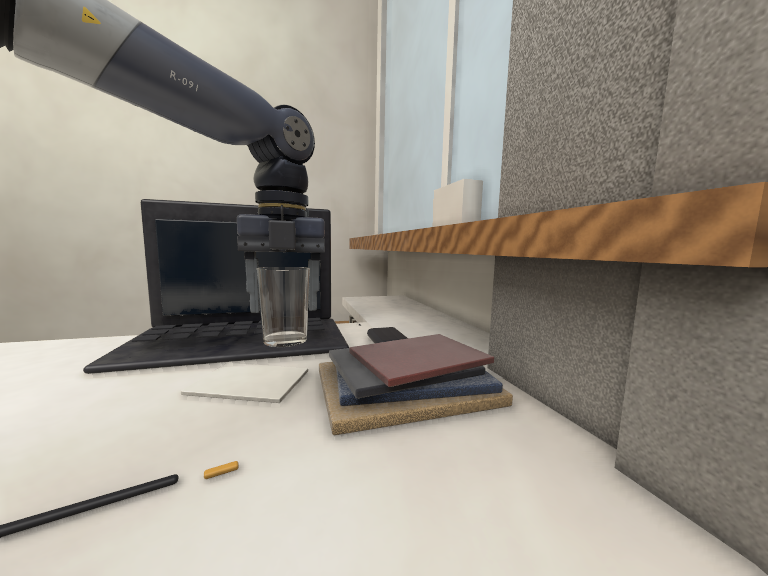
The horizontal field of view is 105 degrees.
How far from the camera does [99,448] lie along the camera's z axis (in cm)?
37.4

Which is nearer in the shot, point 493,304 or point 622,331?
point 622,331

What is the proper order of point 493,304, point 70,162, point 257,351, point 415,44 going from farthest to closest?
point 70,162 → point 415,44 → point 257,351 → point 493,304

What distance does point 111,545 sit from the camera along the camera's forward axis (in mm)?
255

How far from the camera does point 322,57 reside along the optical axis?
1.626m

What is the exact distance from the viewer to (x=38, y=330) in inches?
55.88

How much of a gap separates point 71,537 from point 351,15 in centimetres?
221.7

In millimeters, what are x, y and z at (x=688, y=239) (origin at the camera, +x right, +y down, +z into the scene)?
(256, -41, 248)

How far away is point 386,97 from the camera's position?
5.018ft

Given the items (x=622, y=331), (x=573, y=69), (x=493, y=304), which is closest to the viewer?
(x=622, y=331)

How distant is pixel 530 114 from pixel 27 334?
2.214 meters

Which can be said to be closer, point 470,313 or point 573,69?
point 573,69

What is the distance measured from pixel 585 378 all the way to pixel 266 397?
498 millimetres

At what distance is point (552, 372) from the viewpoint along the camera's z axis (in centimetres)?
48.9

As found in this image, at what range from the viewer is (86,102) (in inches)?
53.57

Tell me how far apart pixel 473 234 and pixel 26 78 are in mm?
2053

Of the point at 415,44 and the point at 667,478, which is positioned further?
the point at 415,44

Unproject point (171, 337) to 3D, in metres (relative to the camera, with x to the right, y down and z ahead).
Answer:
(-0.491, 0.114, 0.683)

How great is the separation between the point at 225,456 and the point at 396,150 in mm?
1373

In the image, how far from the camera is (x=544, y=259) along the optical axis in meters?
0.500

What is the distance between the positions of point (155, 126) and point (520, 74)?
169.0cm

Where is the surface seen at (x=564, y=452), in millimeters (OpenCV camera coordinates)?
(235, 214, 384)

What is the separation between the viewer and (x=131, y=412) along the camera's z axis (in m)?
0.455
